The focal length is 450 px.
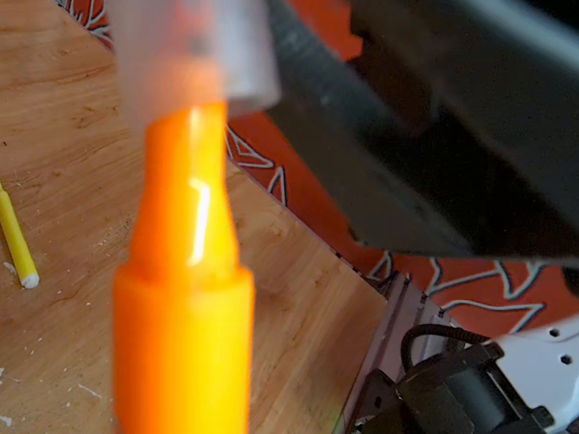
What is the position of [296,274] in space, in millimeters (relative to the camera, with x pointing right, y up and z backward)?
(2, -66, -579)

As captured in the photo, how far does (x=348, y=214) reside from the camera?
89 millimetres

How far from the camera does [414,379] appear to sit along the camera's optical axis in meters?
0.39

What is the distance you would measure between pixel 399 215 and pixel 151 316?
55mm

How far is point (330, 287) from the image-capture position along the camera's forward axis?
1.974 feet

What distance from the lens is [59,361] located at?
1.046 ft

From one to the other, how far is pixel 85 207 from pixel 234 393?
44.8 cm

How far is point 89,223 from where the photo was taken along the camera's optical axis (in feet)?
1.41

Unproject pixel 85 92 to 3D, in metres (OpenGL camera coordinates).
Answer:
(-0.273, 0.160, -0.572)

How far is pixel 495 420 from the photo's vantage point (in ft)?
1.19

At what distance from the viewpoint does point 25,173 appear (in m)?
0.42

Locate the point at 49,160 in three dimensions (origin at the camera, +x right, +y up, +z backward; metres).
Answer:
(-0.261, 0.060, -0.452)

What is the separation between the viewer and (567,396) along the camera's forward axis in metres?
0.36

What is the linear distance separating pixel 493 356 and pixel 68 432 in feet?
1.02

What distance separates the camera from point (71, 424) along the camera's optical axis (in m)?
0.30
